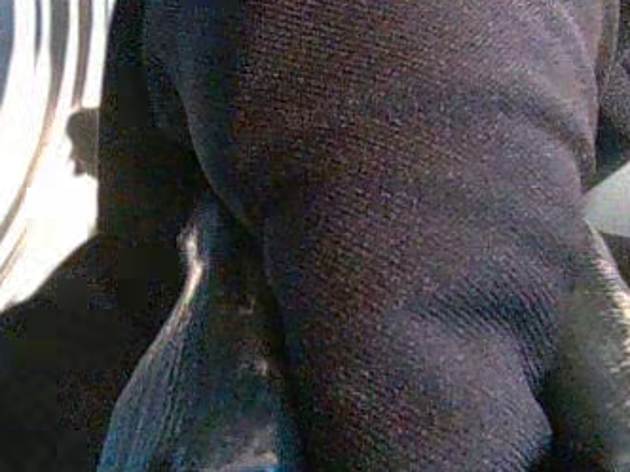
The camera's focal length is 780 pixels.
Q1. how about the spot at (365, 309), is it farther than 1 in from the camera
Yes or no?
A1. Yes

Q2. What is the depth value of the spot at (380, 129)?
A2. Approximately 0.061 m

